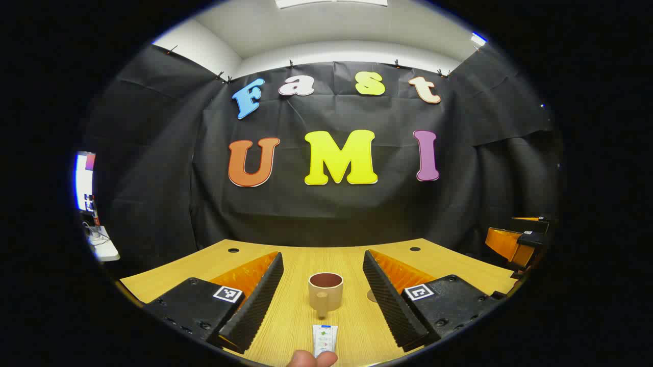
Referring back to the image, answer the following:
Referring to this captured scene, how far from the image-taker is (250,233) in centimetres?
70.6

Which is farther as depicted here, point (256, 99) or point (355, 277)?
point (256, 99)

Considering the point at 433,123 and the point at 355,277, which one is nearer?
the point at 355,277

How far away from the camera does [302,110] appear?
2.450ft

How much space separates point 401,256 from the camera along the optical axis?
515 millimetres

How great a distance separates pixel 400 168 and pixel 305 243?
60.0cm

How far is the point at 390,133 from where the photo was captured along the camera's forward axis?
747mm

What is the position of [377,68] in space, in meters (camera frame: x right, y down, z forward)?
(0.354, -0.909, 0.774)

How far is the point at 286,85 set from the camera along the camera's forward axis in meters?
0.76

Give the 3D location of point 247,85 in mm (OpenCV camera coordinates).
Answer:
(-491, -730, 755)

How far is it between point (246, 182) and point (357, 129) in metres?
0.62

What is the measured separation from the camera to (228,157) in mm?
739

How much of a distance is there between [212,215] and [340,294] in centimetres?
77.2

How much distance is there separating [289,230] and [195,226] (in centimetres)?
56.2

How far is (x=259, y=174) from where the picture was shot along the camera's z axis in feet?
2.39

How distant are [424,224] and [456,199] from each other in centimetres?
22.5

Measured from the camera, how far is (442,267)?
1.189 ft

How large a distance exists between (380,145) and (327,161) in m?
0.28

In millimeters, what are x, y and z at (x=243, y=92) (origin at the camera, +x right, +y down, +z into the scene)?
(-502, -666, 755)

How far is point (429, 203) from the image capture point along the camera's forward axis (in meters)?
0.70
